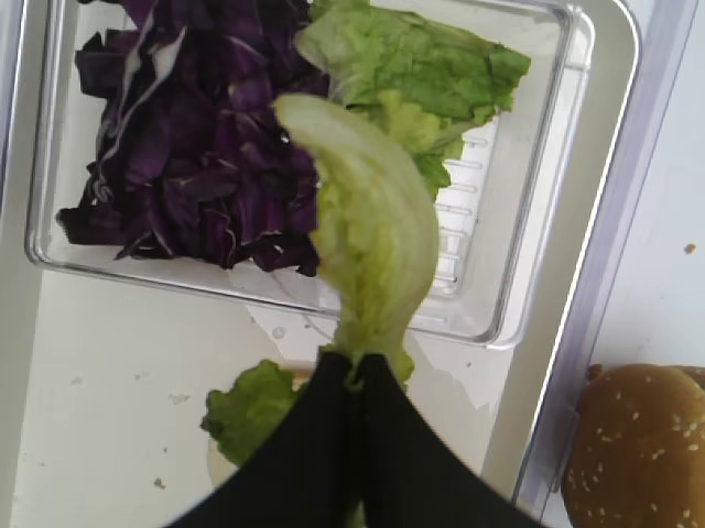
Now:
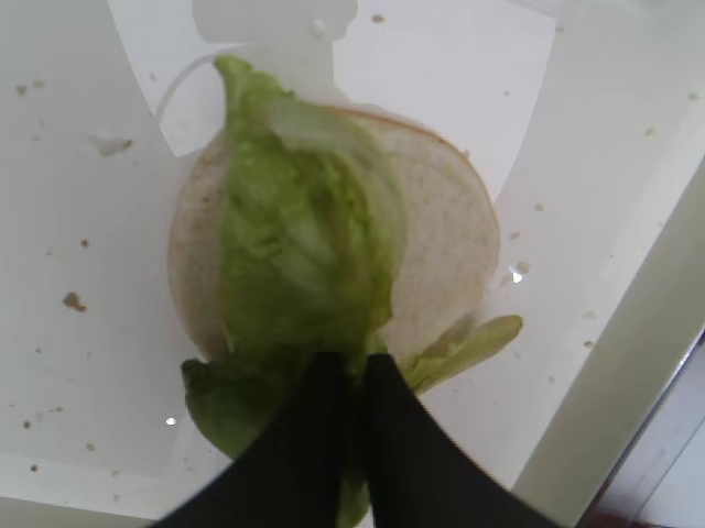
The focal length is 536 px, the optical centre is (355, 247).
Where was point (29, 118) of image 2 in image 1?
[140, 391]
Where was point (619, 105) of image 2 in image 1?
[445, 353]
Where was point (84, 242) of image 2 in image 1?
[165, 451]
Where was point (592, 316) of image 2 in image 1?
hidden
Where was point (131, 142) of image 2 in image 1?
[188, 398]
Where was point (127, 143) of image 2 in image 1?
[186, 398]
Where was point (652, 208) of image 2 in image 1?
[484, 406]
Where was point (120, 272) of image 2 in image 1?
[183, 467]
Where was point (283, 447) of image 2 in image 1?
on the gripper
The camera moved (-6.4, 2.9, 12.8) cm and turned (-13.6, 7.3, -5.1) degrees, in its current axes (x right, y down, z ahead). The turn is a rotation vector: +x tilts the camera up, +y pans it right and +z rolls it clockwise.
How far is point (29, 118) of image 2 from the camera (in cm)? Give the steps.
Same point in image 1: (140, 391)
Lens distortion: small
Corrected for the turn = (140, 391) rotated by (13.6, -7.3, 5.1) degrees = (57, 242)
Parallax in y = 242 - 118 = 124 px
Pixels from centre = 242 - 247 = -5 px
Depth = (focal length * move down - pixels from centre * move ahead) / parallax = (536 * 2.9 - (-5) * 12.8) / 124 = (1554.4 - (-64)) / 124 = 1618.4 / 124 = 13.1 cm
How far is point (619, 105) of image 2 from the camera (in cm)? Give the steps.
Same point in image 1: (445, 353)
Lens distortion: small
Corrected for the turn = (445, 353) rotated by (13.6, -7.3, 5.1) degrees = (371, 228)
Parallax in x = 371 - 619 = -248 px
Pixels from centre = 371 - 355 = 16 px
Depth = (focal length * move right - pixels from centre * move ahead) / parallax = (536 * (-6.4) - 16 * 12.8) / (-248) = (-3430.4 - 204.8) / (-248) = -3635.2 / (-248) = 14.7 cm
